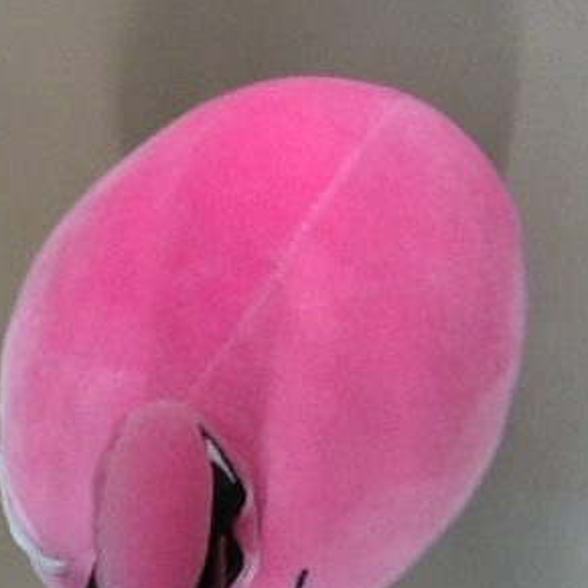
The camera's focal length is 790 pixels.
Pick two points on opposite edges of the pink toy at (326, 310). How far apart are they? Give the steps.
Physical size: about 14.8 cm
Edge pixels: (34, 565), (492, 167)
Apparent size = sqrt((492 - 34)^2 + (565 - 167)^2) = 607 px
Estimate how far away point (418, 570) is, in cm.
35.0
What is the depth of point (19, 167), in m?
0.38
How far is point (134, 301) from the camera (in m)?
0.17
